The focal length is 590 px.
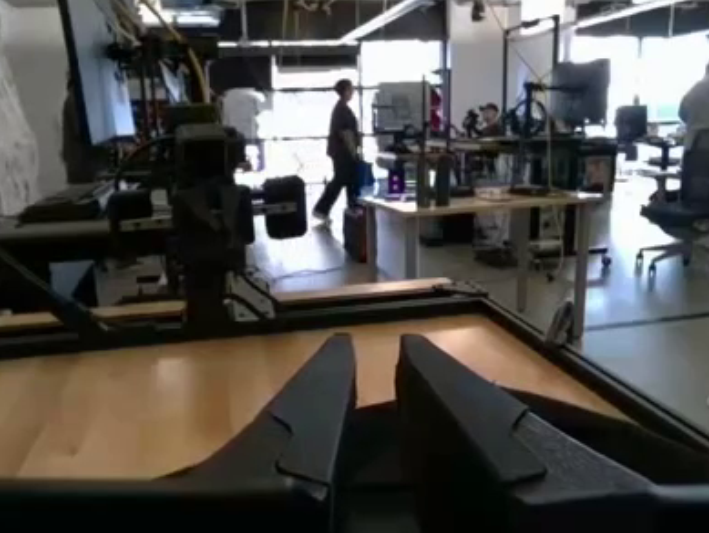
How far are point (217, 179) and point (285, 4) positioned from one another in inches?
201.28

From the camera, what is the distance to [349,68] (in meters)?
5.21

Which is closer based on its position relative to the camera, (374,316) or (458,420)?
(458,420)

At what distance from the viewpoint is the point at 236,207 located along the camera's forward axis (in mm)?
550

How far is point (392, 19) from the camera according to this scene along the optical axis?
519.1 cm

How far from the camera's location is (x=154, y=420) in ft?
1.78

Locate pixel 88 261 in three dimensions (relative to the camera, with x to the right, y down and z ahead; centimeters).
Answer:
(-50.9, -0.9, 110.6)

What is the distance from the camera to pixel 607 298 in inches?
149.88

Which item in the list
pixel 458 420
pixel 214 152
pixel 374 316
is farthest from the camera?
pixel 374 316

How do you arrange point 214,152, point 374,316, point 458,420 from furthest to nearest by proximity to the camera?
point 374,316 → point 214,152 → point 458,420

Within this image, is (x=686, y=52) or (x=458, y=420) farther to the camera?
(x=686, y=52)

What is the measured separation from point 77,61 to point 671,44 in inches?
218.00

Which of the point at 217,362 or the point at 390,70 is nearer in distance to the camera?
the point at 217,362

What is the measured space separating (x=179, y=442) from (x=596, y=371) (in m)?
0.41

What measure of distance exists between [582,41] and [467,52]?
41.81 inches

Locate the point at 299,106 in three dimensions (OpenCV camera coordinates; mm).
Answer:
(-476, -1366, 5067)

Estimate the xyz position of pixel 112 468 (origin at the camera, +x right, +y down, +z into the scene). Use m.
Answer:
(-0.195, 0.162, 0.467)

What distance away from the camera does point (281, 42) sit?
5077mm

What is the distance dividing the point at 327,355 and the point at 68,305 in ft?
2.21

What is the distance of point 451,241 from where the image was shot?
16.413 feet

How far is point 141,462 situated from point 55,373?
0.783 feet

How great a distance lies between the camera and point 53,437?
515 millimetres

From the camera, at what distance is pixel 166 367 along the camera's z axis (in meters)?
0.66
